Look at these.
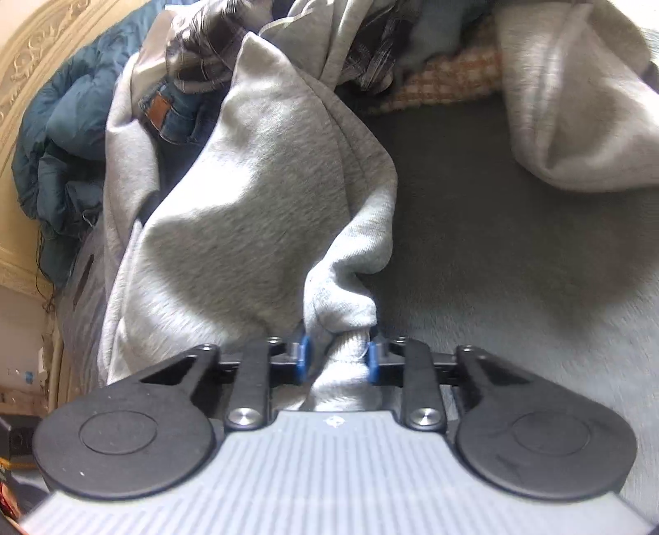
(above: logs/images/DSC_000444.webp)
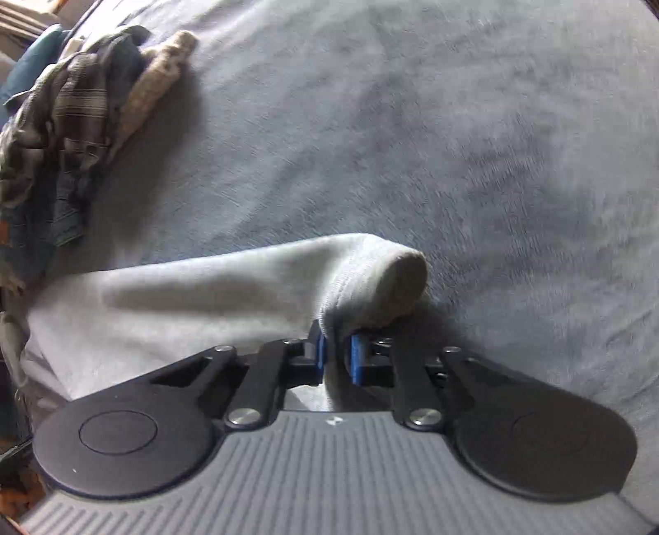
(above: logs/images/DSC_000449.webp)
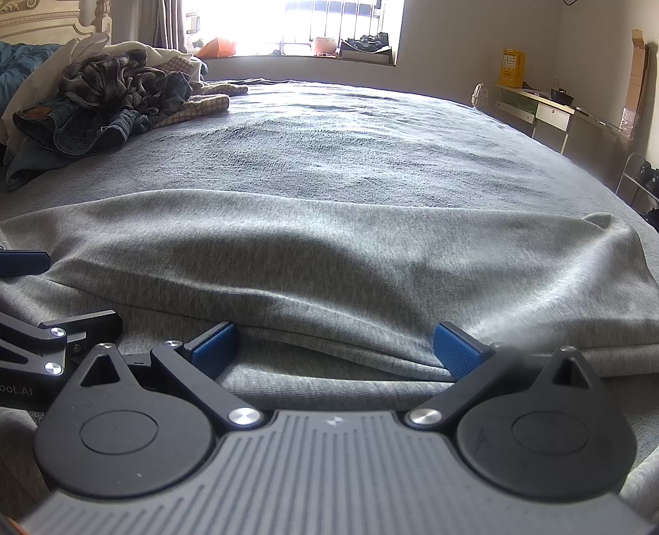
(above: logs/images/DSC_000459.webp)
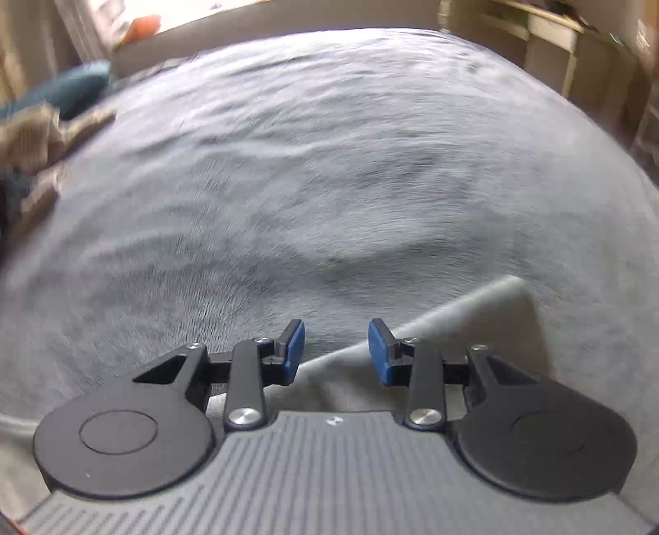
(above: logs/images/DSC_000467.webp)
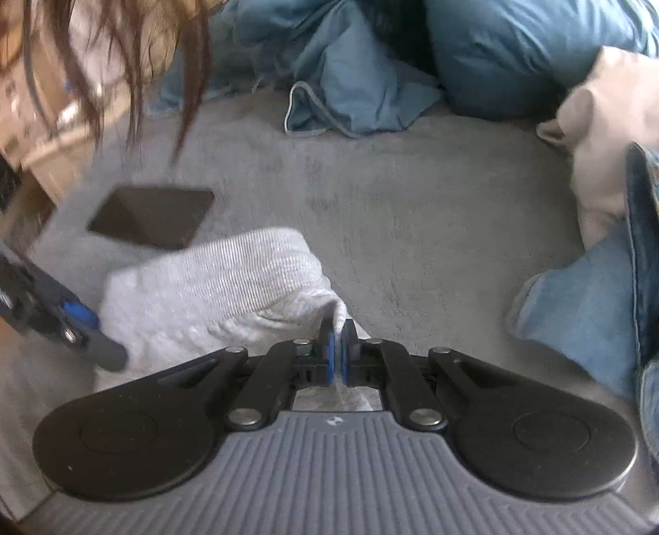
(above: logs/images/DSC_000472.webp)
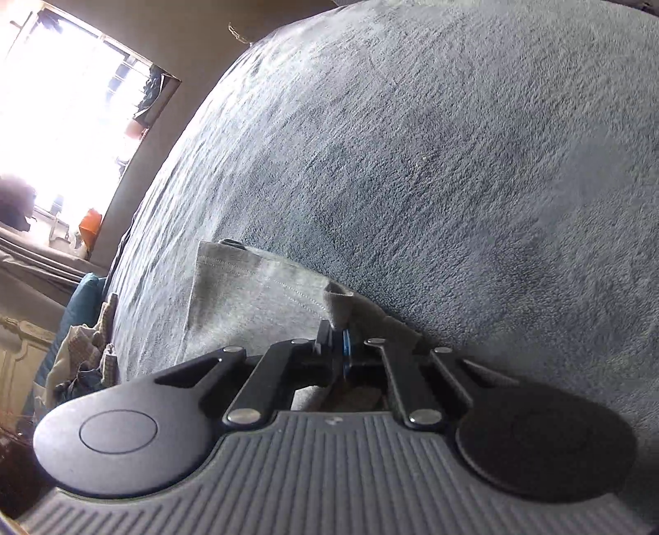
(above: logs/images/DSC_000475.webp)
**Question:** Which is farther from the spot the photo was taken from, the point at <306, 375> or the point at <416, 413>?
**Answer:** point at <306, 375>

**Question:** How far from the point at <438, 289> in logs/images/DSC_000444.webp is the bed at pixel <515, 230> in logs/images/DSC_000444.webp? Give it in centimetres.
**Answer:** 4.9

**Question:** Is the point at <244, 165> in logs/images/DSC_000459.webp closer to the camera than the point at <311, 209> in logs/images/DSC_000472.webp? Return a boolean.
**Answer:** false

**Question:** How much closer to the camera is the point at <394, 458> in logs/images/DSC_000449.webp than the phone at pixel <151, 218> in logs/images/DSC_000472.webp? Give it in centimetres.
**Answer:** 20.8

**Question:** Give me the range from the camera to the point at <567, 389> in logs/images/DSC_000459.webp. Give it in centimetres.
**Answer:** 5.7

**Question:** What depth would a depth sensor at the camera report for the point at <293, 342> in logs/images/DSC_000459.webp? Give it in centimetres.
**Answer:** 14.3

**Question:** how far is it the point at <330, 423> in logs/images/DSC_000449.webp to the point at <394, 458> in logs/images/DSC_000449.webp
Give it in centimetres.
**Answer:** 1.6

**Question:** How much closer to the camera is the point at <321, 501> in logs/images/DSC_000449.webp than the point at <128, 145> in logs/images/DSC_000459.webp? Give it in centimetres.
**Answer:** 35.3

